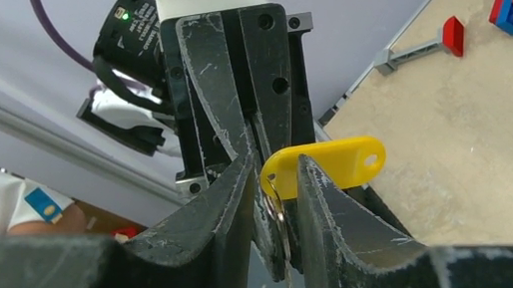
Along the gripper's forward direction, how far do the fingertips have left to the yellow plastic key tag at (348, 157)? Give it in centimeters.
1.2 centimeters

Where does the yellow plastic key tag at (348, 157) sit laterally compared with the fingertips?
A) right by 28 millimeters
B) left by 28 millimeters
A

